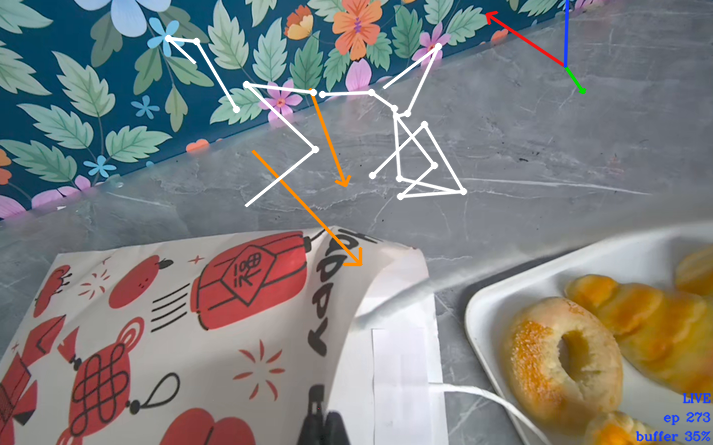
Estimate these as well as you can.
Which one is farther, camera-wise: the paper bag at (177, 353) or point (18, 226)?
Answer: point (18, 226)
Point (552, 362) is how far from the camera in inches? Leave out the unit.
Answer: 10.3
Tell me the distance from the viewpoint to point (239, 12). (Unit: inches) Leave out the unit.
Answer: 15.0
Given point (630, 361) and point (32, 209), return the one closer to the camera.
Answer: point (630, 361)
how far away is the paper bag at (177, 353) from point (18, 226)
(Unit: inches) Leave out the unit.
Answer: 16.1
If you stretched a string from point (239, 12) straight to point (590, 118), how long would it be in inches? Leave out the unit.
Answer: 17.4
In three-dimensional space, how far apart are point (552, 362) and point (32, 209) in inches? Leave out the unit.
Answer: 23.8
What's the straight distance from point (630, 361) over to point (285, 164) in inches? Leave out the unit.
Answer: 15.1
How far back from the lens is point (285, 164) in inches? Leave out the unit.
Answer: 16.6
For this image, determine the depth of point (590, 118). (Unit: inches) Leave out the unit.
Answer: 18.0
